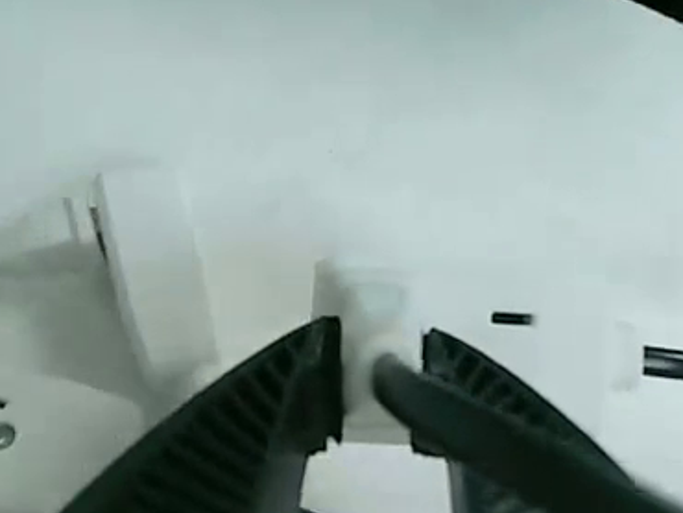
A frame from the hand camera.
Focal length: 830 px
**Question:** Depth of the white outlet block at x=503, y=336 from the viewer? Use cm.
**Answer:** About 22.5 centimetres from the camera.

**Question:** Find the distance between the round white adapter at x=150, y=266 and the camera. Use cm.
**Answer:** It's roughly 19.1 centimetres from the lens.

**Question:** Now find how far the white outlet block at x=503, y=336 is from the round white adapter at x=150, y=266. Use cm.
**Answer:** It's about 9.5 centimetres.

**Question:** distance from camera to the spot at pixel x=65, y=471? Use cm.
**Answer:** Its depth is about 17.4 centimetres.

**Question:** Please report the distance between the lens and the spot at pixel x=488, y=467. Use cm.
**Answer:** Depth: 9.5 centimetres.

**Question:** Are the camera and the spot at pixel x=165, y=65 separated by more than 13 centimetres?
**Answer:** yes

